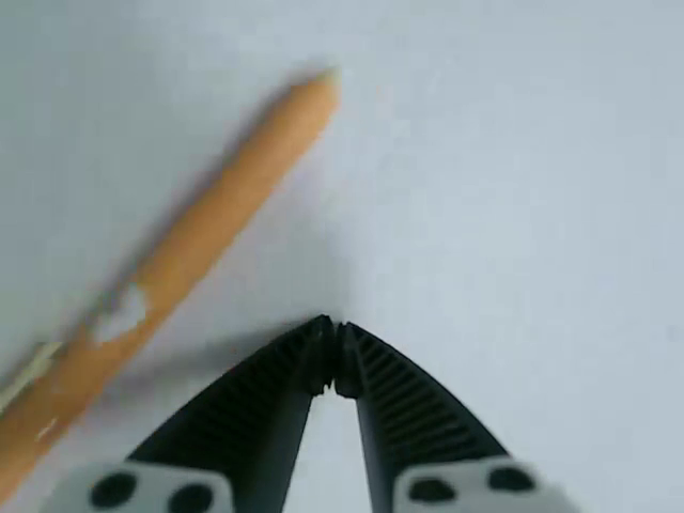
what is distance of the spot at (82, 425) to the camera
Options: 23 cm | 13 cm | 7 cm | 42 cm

13 cm

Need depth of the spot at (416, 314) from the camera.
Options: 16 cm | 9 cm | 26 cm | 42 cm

16 cm

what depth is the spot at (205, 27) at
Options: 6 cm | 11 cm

11 cm

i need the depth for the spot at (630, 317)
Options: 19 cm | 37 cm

19 cm

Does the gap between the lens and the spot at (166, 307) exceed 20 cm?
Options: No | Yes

No

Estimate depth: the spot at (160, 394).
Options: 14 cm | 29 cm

14 cm

